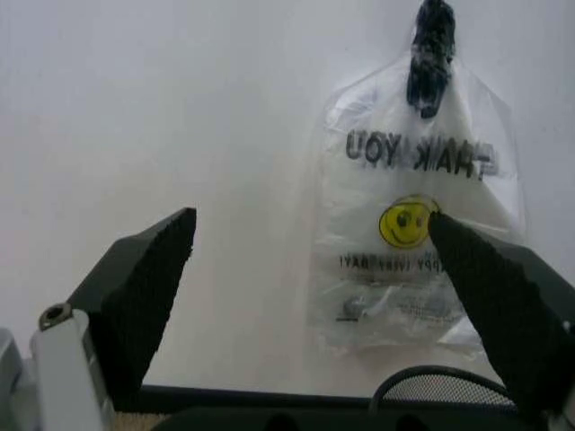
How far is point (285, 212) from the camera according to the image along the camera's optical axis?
0.511 m

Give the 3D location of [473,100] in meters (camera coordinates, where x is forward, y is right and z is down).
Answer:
(0.447, 0.286, -0.135)

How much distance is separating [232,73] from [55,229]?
375 mm

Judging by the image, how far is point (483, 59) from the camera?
46.8 centimetres

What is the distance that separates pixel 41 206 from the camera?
1.637ft

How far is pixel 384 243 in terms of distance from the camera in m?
0.473

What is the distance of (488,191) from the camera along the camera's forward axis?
1.476 feet

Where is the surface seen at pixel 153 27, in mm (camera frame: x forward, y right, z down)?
(443, -205, -217)

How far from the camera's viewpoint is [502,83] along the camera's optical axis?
1.568ft

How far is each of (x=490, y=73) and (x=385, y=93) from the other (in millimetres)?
188

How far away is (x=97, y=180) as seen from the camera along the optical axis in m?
0.491

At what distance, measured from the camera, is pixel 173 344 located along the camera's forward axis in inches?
22.15

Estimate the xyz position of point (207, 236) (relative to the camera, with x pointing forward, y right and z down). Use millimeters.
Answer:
(517, -140, 26)

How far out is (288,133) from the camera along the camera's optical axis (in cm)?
48.2

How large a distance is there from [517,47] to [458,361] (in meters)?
0.431

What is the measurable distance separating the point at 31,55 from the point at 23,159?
0.421 feet

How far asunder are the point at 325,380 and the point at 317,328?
15.9 cm

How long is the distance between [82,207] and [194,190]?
0.649 feet
